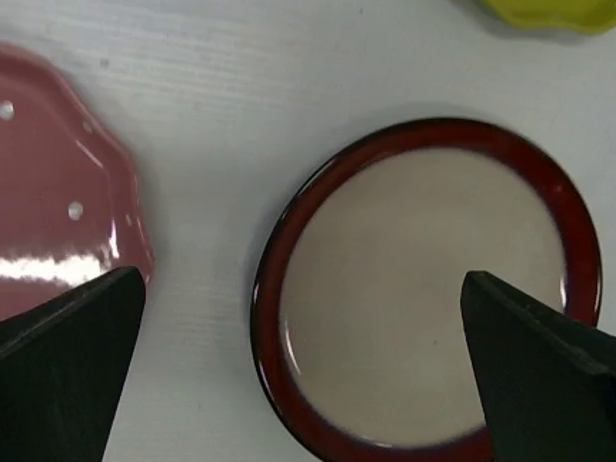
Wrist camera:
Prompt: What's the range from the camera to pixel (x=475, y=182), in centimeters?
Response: 31 centimeters

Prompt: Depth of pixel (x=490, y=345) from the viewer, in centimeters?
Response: 12 centimeters

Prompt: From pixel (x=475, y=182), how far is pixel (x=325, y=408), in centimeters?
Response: 15 centimeters

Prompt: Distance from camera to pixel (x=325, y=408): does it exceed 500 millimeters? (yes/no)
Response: No

